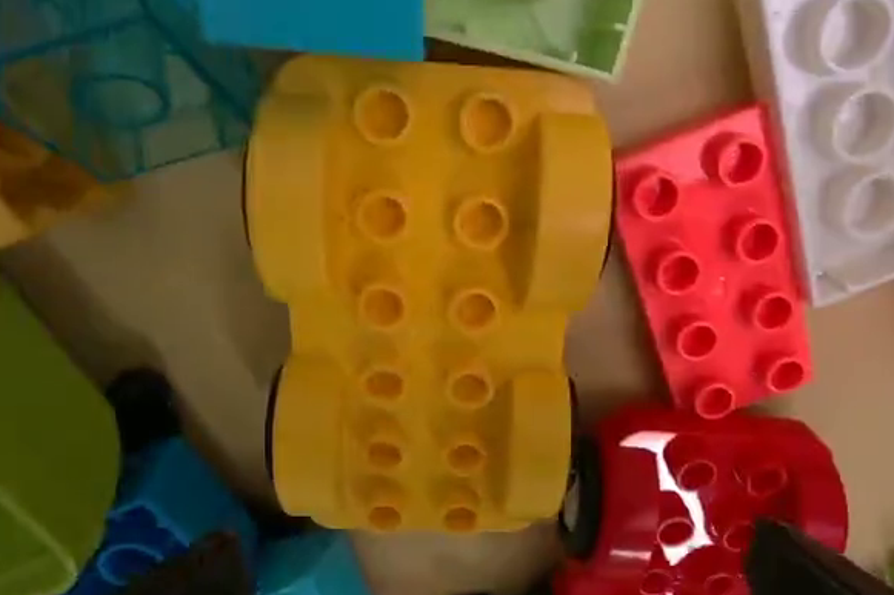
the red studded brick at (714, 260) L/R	right
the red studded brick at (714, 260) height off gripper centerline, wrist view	3.3 centimeters up
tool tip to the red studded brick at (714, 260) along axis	4.7 centimeters
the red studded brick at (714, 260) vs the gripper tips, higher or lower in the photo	higher
